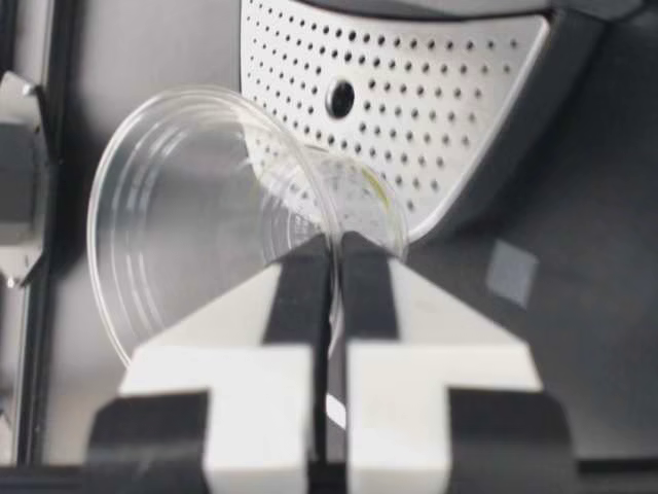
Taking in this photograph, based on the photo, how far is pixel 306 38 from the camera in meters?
0.294

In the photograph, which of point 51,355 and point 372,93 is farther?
point 51,355

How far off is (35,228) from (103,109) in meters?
0.142

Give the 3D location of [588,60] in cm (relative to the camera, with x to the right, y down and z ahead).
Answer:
(9.3, -7.0, 23.2)

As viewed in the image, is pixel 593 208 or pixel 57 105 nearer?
pixel 593 208

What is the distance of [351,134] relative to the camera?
27.8 centimetres

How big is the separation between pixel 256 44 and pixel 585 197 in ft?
0.564

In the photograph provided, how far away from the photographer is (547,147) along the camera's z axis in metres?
0.247

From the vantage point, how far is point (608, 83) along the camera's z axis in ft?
0.752

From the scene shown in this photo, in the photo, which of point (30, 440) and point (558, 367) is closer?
point (558, 367)

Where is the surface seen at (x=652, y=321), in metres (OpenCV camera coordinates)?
(0.109, 0.022, 0.218)

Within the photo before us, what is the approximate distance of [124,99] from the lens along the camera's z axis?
515 mm

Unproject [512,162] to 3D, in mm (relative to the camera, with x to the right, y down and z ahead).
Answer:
(68, -35, 240)

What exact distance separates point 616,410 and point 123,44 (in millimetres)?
448

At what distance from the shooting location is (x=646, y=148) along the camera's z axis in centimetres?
22.0

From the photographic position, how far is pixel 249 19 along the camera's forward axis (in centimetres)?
32.2

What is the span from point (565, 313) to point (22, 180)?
1.685ft

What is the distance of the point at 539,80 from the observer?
0.218 m

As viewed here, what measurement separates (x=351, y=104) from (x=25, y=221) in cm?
43.7

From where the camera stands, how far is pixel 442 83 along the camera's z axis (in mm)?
242

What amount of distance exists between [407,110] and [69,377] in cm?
47.7
